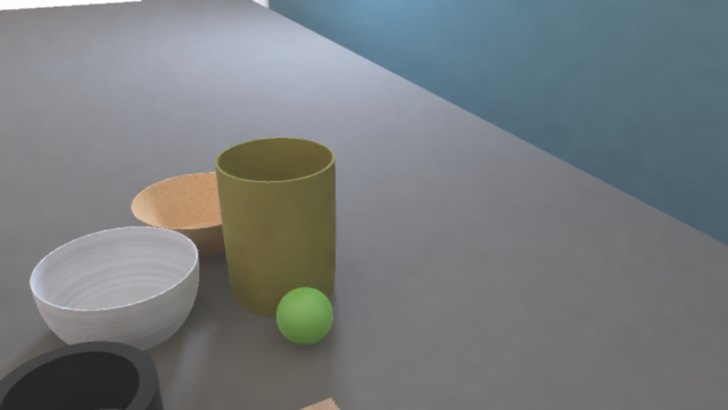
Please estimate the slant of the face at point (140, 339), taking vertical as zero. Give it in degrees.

approx. 23°

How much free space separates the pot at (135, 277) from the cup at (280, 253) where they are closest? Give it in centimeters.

approx. 2 cm

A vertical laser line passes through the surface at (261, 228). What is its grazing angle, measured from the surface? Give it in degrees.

approx. 1°

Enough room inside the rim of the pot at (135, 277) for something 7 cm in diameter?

yep

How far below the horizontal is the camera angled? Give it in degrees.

approx. 26°

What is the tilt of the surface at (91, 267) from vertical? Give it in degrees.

approx. 15°

